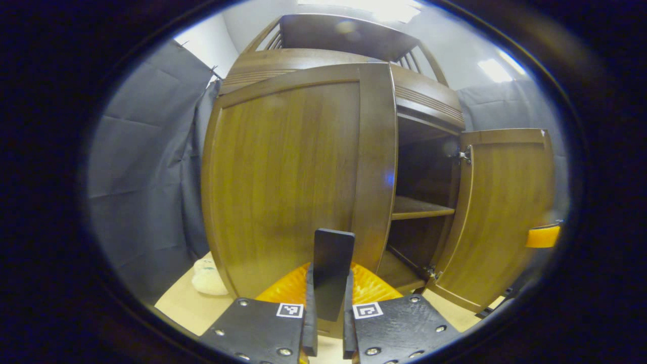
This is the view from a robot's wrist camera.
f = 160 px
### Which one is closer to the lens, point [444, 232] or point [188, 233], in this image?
point [444, 232]

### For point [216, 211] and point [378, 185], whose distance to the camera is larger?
point [216, 211]

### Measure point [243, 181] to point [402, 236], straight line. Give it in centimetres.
60.8

